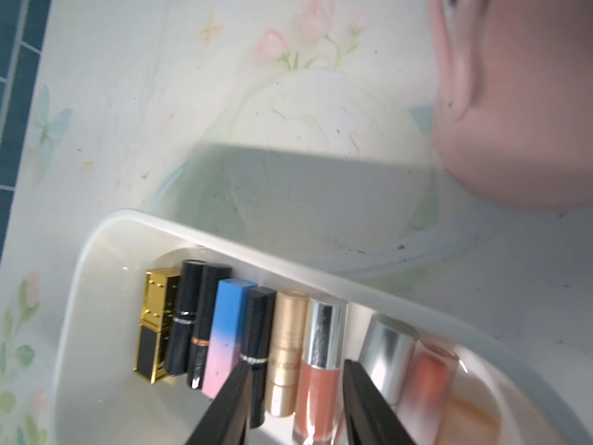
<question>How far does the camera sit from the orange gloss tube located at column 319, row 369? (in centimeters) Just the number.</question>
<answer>13.3</answer>
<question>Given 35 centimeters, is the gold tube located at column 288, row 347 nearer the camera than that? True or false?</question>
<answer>true</answer>
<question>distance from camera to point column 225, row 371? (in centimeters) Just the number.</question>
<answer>15.4</answer>
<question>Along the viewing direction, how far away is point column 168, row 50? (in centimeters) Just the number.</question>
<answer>24.6</answer>
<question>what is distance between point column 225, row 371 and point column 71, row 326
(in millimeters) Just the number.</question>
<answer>102</answer>
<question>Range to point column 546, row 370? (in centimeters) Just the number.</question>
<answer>11.3</answer>
